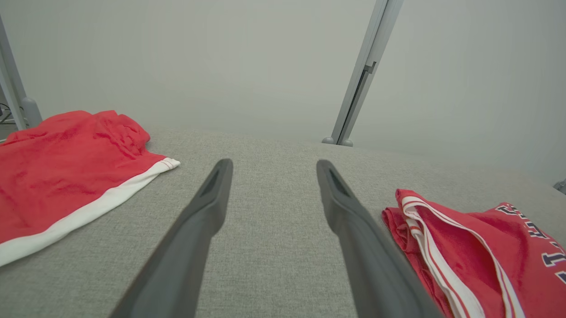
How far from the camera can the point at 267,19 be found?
1.868 feet

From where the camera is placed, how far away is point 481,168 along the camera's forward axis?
0.489 m

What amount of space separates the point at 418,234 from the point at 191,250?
0.242 m

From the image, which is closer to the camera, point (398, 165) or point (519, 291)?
point (519, 291)

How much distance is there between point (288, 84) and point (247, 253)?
553 millimetres

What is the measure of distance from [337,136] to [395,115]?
7.94 inches

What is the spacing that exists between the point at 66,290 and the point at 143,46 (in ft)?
2.052

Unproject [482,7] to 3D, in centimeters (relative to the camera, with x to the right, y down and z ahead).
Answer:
(54.5, -41.2, 57.0)

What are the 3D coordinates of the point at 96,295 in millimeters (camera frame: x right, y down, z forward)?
(-142, 104, 166)

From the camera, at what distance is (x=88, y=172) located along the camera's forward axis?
9.61 inches

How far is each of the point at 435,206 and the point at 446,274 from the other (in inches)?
2.91

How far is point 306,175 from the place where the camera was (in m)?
0.334

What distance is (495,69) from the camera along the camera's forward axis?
0.665 meters

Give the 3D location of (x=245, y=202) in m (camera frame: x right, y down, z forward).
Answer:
(-0.044, 0.051, 0.267)

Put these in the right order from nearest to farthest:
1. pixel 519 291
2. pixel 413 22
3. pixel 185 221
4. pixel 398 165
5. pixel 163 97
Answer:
1. pixel 185 221
2. pixel 519 291
3. pixel 398 165
4. pixel 413 22
5. pixel 163 97

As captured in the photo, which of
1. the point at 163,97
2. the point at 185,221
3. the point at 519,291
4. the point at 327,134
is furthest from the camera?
the point at 327,134

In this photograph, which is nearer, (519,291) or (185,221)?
(185,221)

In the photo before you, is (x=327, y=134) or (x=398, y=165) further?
(x=327, y=134)

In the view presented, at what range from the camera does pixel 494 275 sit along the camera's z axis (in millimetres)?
208

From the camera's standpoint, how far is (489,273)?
0.212m

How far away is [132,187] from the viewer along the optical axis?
0.254 meters

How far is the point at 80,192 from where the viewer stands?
228 mm

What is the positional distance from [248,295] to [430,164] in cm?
42.9
